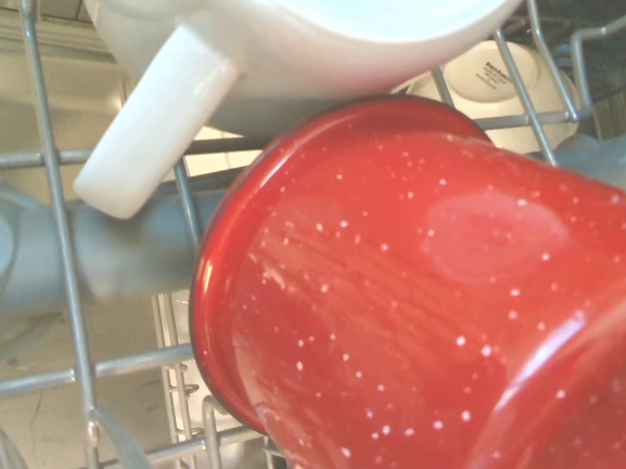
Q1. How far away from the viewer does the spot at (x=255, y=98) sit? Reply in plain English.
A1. The distance between the camera and the spot at (x=255, y=98) comes out to 14.4 centimetres.

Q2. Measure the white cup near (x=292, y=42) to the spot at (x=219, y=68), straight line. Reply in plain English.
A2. The estimated distance from the spot at (x=219, y=68) to the white cup near (x=292, y=42) is 1.9 centimetres.

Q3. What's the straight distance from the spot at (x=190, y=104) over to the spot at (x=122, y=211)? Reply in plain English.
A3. The distance of the spot at (x=190, y=104) from the spot at (x=122, y=211) is about 3.4 centimetres.

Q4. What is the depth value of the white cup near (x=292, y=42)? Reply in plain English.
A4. Seen from the camera, the white cup near (x=292, y=42) lies at a depth of 11.9 centimetres.

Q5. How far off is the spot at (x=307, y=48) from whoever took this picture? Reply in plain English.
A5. The camera is separated from the spot at (x=307, y=48) by 12.0 centimetres.

